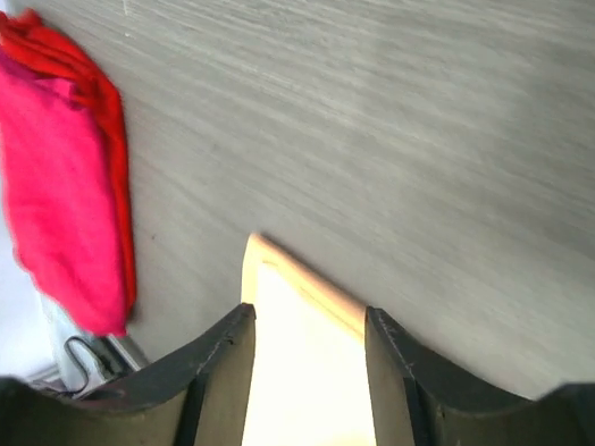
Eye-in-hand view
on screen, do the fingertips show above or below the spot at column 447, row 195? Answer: below
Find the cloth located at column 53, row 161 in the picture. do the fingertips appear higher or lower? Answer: lower
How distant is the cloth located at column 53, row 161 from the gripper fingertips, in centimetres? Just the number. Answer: 36.3
